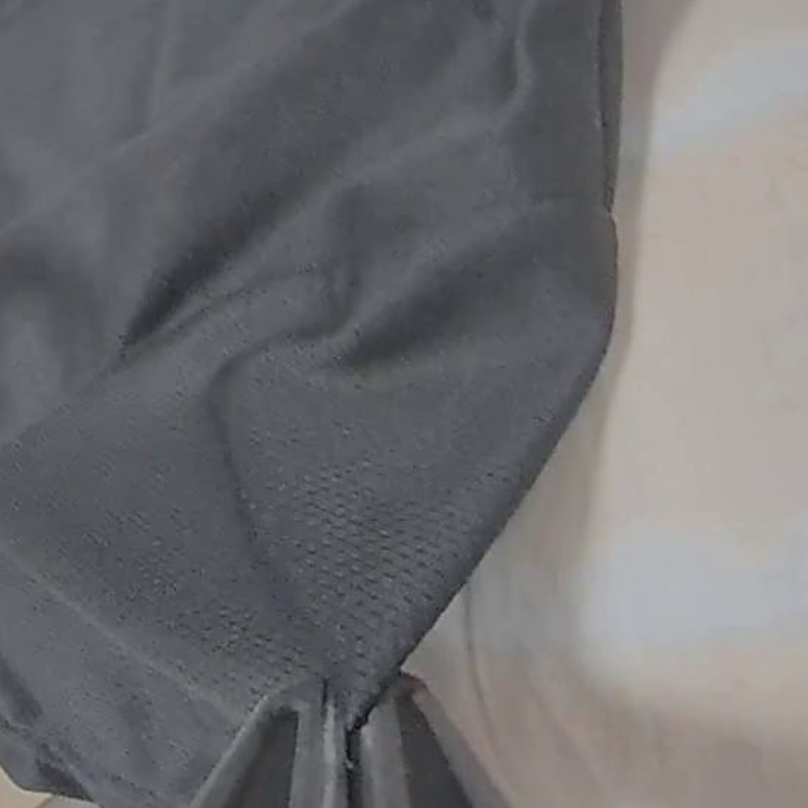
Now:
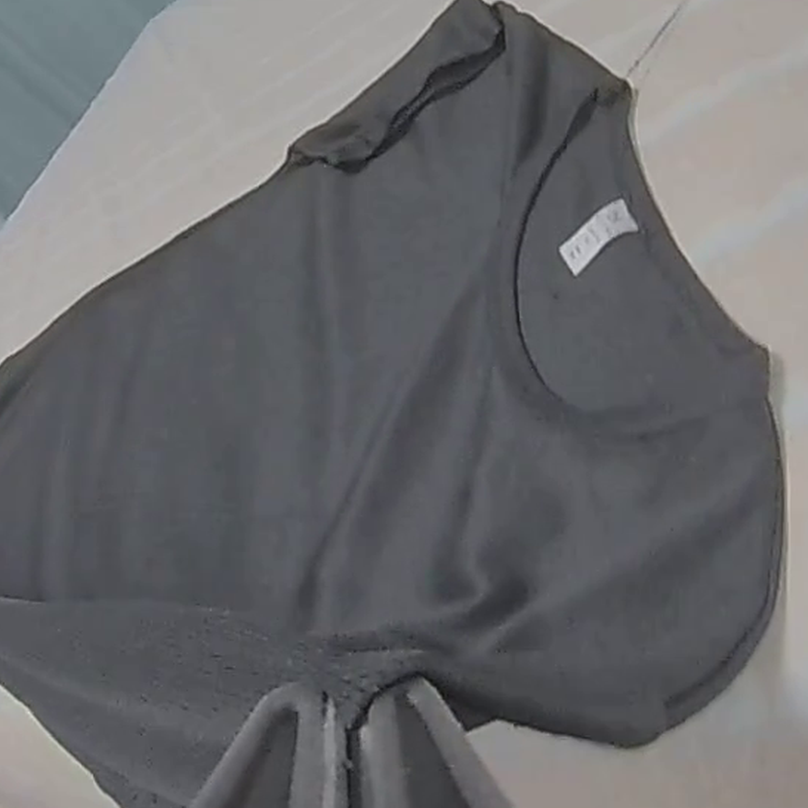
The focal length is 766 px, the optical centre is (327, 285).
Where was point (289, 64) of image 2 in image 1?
out of view
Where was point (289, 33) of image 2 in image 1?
out of view
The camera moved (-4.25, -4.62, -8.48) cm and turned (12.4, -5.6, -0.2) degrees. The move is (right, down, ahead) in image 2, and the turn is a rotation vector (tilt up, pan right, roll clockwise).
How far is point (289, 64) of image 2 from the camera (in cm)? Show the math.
Match in image 1: out of view, so can't triangulate
Depth ≈ 72.6 cm
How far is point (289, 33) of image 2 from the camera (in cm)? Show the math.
Match in image 1: out of view, so can't triangulate
Depth ≈ 80.4 cm
